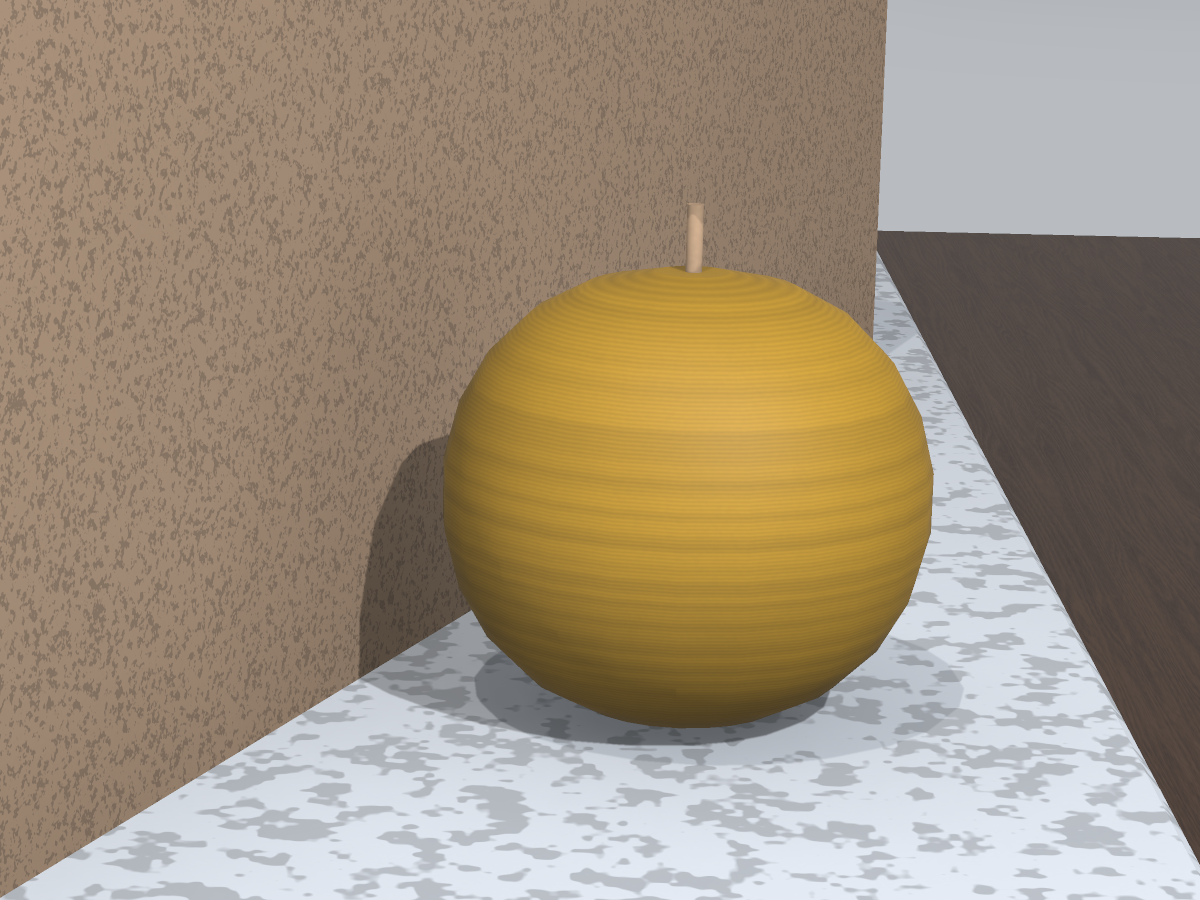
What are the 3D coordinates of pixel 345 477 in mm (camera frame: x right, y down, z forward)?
(-39, 4, 488)

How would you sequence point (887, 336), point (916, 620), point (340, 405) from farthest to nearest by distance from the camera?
1. point (887, 336)
2. point (916, 620)
3. point (340, 405)

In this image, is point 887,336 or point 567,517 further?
point 887,336

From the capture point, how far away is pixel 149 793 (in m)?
0.44

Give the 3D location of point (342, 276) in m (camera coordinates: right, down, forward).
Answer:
(-0.039, -0.026, 0.479)

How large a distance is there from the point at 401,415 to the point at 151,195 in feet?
0.30

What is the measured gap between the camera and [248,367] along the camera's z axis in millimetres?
453

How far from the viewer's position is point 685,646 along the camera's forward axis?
44.9 cm

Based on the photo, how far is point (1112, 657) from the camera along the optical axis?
9.261 ft

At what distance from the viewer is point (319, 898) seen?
0.41m

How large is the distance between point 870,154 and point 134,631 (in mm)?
349

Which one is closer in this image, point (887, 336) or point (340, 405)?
point (340, 405)

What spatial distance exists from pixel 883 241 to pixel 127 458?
4.76 m

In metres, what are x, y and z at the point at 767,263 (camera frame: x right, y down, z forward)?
(0.036, -0.040, 0.675)

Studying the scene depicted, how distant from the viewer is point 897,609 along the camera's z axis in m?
0.47

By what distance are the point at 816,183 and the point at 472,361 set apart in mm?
192

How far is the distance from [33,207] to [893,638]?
192mm

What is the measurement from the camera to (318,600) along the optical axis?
0.48 metres

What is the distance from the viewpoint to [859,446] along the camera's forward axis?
45.2cm

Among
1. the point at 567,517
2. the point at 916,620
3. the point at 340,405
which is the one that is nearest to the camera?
the point at 567,517

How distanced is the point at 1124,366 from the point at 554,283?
365.9cm

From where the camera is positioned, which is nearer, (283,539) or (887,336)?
(283,539)

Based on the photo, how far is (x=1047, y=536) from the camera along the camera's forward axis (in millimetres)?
3249
